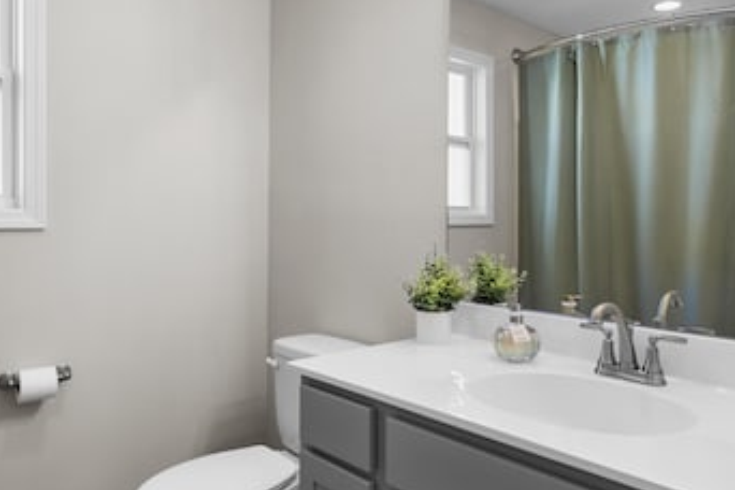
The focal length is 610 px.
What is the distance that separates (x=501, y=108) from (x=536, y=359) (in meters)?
0.75

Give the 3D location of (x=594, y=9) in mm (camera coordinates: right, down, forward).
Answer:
(606, -627, 1585)

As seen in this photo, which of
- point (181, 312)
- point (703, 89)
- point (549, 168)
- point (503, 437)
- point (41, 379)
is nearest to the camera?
point (503, 437)

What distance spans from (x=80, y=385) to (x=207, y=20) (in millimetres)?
1491

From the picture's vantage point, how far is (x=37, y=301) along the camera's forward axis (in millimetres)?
2172

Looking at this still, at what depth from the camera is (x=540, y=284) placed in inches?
68.0

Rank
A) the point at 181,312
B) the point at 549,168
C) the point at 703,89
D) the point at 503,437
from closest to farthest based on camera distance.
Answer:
the point at 503,437
the point at 703,89
the point at 549,168
the point at 181,312

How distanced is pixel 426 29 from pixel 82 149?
4.22ft

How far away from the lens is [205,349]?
258cm

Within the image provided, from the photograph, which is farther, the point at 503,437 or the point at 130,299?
the point at 130,299

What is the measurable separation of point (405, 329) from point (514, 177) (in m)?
0.65

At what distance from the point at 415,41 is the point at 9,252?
5.00 ft

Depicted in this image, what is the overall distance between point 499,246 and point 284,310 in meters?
1.14

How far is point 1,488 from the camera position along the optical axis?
2133 millimetres

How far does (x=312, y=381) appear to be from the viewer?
5.12ft

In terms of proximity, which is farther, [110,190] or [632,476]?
[110,190]

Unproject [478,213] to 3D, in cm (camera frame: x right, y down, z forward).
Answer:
(35, -10, 188)

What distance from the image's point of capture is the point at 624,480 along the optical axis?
0.91m

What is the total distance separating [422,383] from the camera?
1414 millimetres

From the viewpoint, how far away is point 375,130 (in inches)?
86.1

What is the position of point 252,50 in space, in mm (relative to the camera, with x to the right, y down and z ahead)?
(-491, -846, 2672)

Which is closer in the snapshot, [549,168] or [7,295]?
[549,168]

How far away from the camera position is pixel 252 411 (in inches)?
107
